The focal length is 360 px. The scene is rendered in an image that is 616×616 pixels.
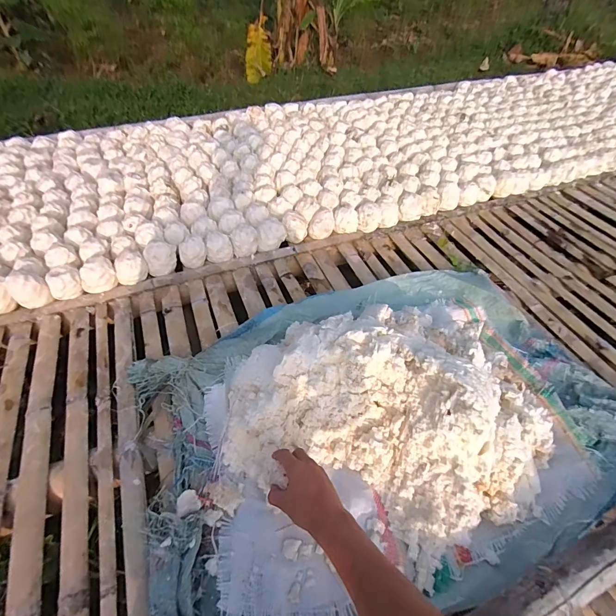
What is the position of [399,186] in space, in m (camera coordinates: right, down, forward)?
(0.317, -0.422, 1.237)

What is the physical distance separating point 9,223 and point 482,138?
1719 mm

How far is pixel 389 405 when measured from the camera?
2.212ft

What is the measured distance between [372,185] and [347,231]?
223mm

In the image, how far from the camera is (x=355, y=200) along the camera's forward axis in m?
1.201

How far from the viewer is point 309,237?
114.1cm

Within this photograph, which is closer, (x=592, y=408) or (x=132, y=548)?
(x=132, y=548)

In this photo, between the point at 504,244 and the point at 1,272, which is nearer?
the point at 1,272

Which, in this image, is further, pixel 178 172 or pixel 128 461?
pixel 178 172

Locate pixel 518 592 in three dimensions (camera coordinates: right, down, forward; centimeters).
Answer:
(29.1, 39.2, 49.2)

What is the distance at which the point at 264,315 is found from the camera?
0.899 meters

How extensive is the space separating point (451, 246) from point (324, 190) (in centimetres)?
45.1

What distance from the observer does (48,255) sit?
92.9cm

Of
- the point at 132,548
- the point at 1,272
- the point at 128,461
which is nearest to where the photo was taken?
the point at 132,548

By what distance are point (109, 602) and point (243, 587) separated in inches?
7.70

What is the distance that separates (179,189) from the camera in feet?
3.981

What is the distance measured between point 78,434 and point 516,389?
85.6cm

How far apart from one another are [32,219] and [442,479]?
48.76 inches

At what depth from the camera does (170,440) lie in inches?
26.90

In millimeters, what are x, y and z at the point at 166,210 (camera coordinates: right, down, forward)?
(-444, -306, 1117)

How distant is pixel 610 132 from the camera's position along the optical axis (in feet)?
5.044

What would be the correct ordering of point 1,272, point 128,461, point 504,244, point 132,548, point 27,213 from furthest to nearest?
point 504,244, point 27,213, point 1,272, point 128,461, point 132,548

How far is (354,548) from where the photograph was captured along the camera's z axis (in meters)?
0.425
